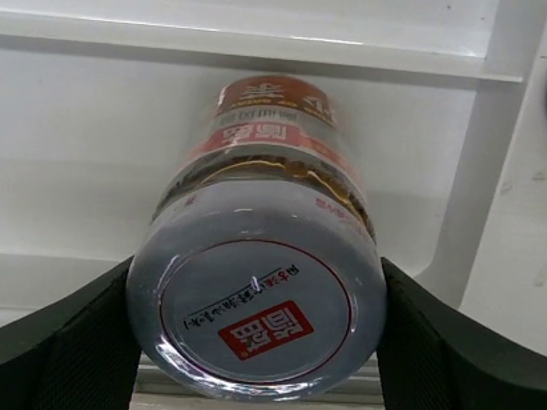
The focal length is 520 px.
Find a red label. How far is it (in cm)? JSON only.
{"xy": [281, 324], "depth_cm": 11.8}
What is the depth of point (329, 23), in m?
0.19
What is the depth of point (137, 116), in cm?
20.3
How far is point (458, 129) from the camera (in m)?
0.21
